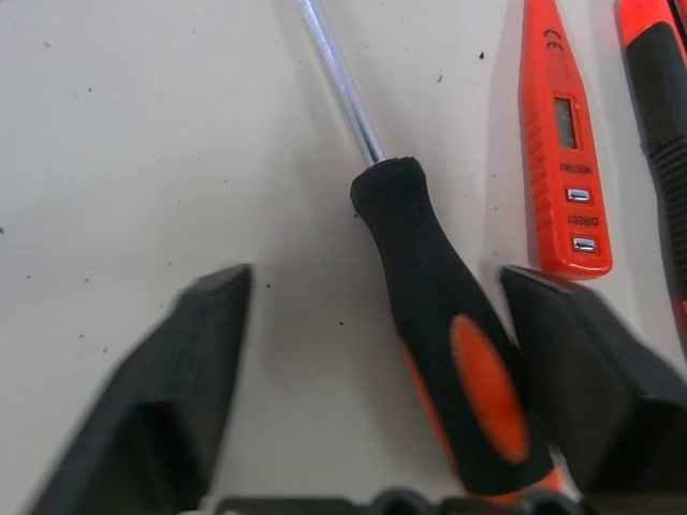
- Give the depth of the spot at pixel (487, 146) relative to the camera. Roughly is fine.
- 123 mm
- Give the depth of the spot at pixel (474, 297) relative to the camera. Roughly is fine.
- 92 mm
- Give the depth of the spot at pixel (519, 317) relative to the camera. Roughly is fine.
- 95 mm
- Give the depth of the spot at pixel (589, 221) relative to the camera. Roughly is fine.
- 109 mm
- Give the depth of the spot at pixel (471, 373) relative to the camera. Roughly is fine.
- 85 mm
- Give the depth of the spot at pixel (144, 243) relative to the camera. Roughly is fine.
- 100 mm
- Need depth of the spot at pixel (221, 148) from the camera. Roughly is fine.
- 108 mm
